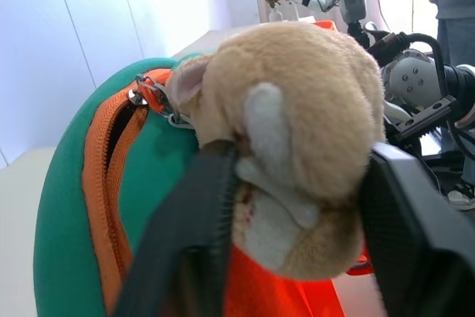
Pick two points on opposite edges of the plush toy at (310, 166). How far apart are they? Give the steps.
True size ≈ 7.2 cm
Opposite edges: (249, 29), (354, 262)
Size in the image = sqrt((354 - 249)^2 + (262 - 29)^2) = 256 px
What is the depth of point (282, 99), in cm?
8.2
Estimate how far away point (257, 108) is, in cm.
8.3
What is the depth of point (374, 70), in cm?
9.4
